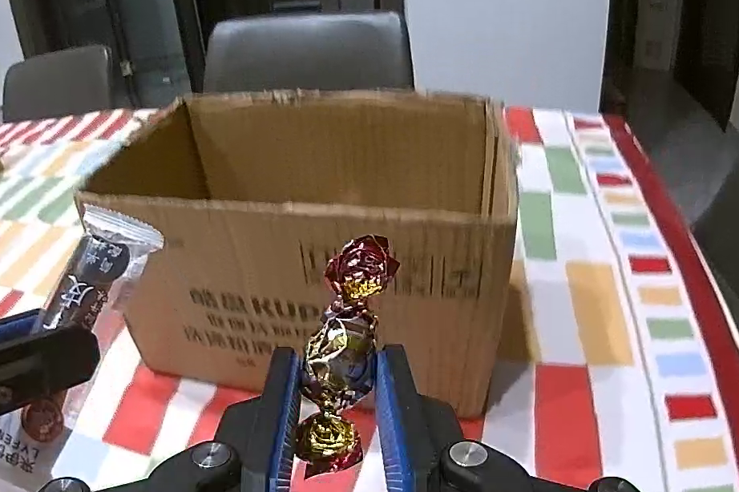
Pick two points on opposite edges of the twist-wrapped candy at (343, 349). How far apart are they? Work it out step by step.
True size ~ 6.2 cm
Endpoints: (320, 473), (365, 236)
Apparent size = sqrt((365 - 320)**2 + (473 - 236)**2) = 241 px
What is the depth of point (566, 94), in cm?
132.5
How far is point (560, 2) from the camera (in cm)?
117.1
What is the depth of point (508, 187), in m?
0.218
